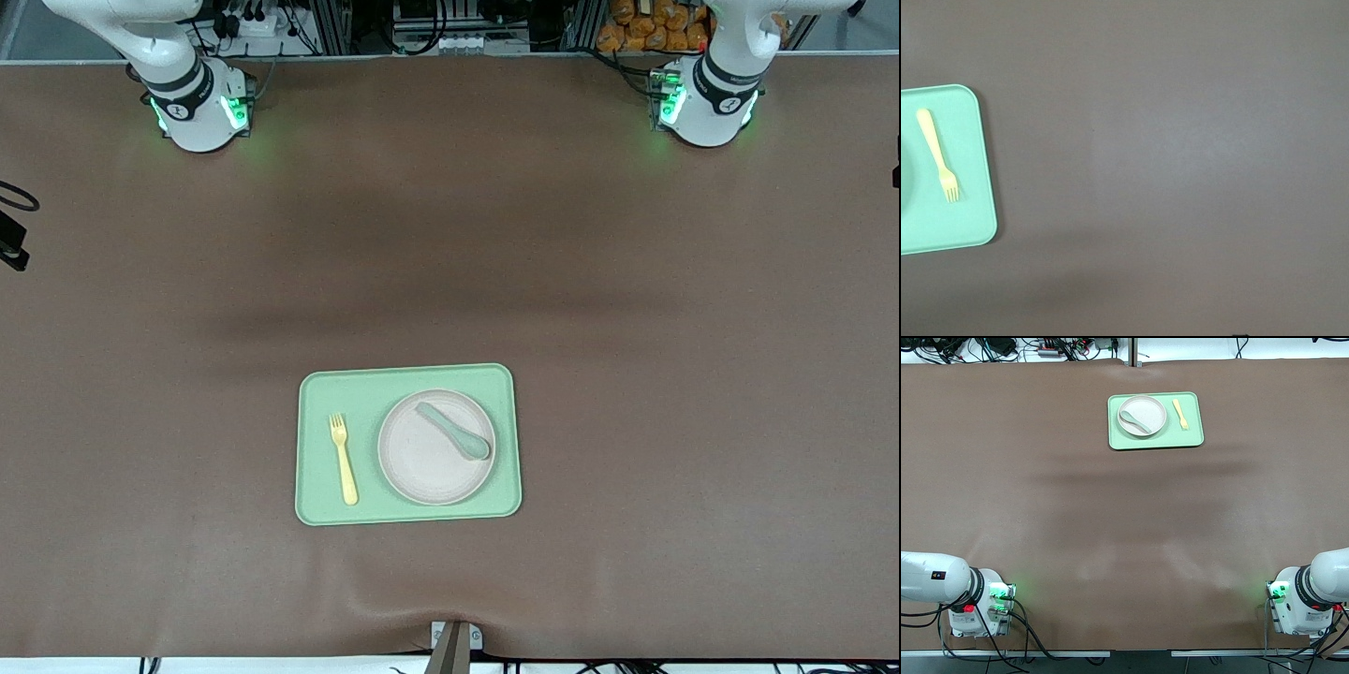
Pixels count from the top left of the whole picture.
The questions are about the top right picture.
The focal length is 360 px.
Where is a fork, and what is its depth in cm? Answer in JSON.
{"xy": [939, 154], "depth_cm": 58.8}
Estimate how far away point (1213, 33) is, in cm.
59.4
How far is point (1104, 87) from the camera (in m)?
0.59
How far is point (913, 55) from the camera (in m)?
0.58
